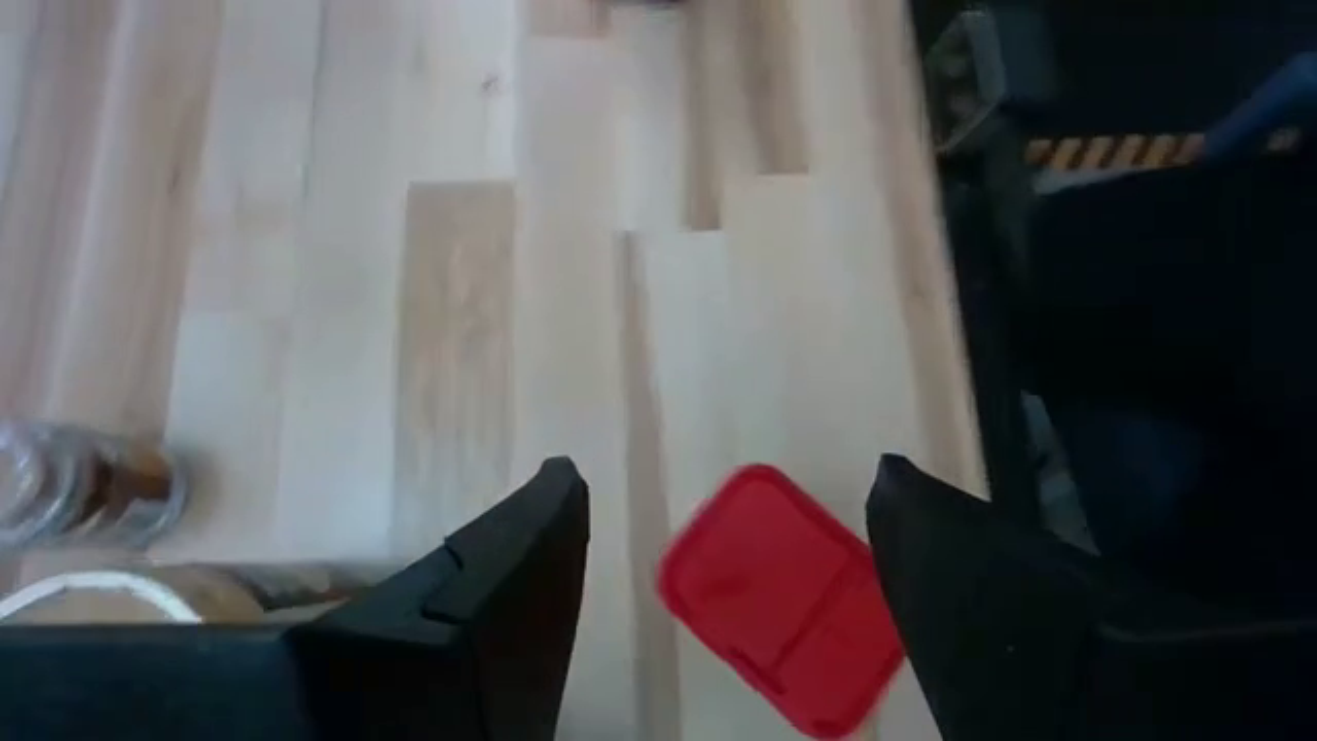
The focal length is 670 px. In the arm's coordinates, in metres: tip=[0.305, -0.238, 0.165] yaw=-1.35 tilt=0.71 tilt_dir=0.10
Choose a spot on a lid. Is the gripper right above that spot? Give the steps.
Lid: at (770, 587)
Where the gripper would land: (652, 570)
Gap right in the picture ~ 0.025 m
Gap up in the picture ~ -0.011 m
Picture right, in the arm's axes = (cos(yaw), sin(yaw)) = (cos(-1.35), sin(-1.35)) = (0.219, -0.976)
Picture up, in the arm's axes = (-sin(yaw), cos(yaw)) = (0.976, 0.219)
Move = gap right * picture right + gap up * picture up = 0.025 * (0.219, -0.976) + (-0.011) * (0.976, 0.219) = (-0.005, -0.027) m
Target = tip + move = (0.305, -0.238) + (-0.005, -0.027) = (0.300, -0.265) m
Length of the move = sqrt((-0.005)**2 + (-0.027)**2) = 0.027 m
Lined up (within 0.02 m)? 0.027 >= 0.02, so no
